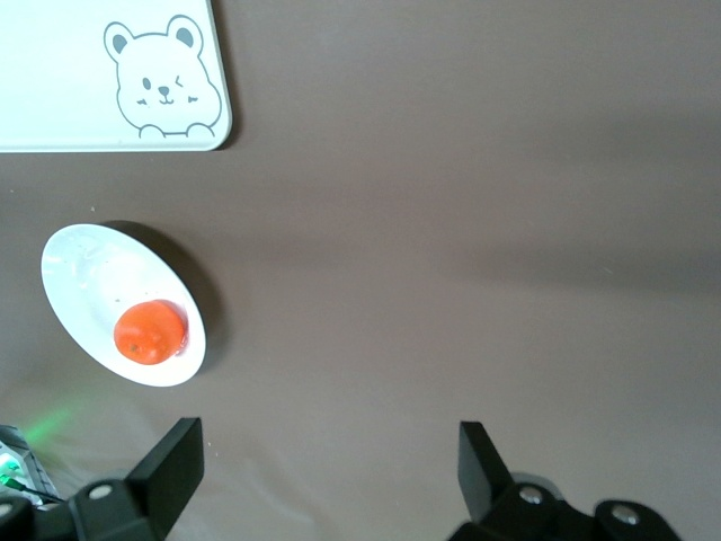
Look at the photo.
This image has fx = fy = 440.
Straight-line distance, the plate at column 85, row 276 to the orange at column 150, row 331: 13 centimeters.
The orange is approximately 8 centimeters in width.
